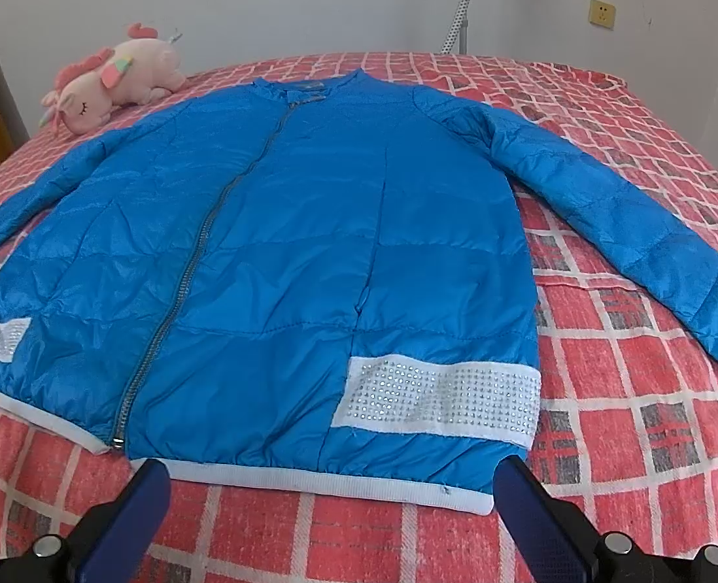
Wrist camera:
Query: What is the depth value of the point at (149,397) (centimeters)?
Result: 18.5 centimeters, roughly.
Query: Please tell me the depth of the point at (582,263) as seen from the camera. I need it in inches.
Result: The camera is 11.2 inches from the point at (582,263).
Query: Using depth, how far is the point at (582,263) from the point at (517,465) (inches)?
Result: Estimated: 9.5 inches.
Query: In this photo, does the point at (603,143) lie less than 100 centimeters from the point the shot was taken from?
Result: Yes.
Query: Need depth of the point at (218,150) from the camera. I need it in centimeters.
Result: I'd say 37.5 centimeters.
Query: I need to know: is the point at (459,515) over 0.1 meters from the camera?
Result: Yes.
